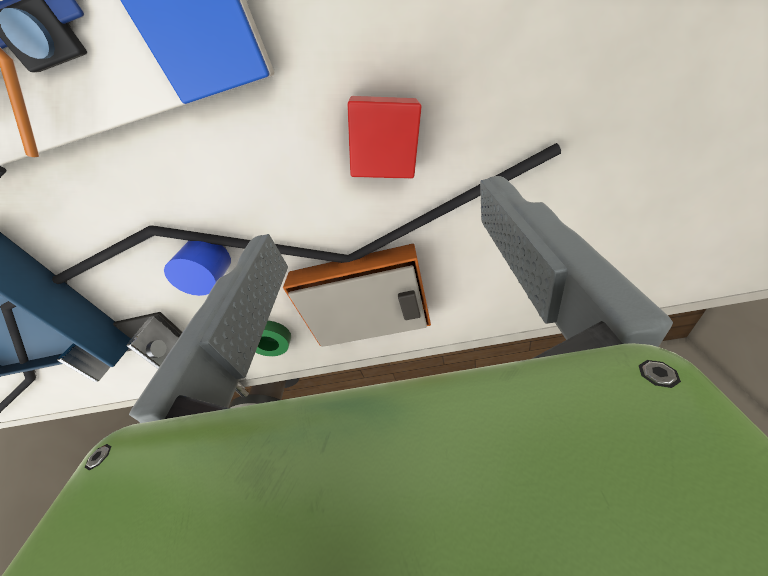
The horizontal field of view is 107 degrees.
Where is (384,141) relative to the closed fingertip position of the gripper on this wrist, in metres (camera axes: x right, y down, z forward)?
(0.005, -0.075, 0.060)

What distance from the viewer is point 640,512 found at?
0.099ft

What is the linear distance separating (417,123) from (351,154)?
5.1 cm

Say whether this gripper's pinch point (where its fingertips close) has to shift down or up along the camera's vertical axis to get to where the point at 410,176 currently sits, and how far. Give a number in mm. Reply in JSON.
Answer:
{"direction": "up", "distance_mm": 56}

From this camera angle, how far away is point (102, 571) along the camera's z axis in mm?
38

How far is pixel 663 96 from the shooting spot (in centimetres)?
21.4

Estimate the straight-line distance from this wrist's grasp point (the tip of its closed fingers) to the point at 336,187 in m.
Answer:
0.129

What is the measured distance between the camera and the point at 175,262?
25.3 centimetres

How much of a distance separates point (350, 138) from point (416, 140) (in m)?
0.047

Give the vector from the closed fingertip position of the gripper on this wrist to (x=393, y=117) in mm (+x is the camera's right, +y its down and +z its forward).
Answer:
(11, -86, 50)

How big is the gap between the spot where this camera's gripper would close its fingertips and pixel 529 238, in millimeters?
75

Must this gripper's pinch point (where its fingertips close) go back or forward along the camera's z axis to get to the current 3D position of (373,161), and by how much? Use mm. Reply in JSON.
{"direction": "forward", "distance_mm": 69}

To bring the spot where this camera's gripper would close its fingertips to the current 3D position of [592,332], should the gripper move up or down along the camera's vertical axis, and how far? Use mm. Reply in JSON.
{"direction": "down", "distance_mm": 40}

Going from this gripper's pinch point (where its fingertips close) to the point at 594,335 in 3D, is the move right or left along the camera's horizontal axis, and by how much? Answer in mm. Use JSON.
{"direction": "right", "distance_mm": 51}

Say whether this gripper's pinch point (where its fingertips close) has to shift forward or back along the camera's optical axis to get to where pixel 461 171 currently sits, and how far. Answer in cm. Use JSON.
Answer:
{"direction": "forward", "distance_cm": 10.3}

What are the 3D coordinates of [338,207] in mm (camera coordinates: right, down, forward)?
(-42, -75, 264)

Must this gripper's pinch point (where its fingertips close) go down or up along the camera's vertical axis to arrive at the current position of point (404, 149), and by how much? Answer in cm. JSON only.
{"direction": "up", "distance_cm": 7.1}

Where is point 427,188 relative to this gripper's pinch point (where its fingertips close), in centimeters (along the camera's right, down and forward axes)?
(4.4, -5.9, 11.1)

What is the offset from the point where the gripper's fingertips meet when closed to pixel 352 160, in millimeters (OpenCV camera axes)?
(-19, -65, 68)

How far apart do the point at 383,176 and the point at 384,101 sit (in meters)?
0.049
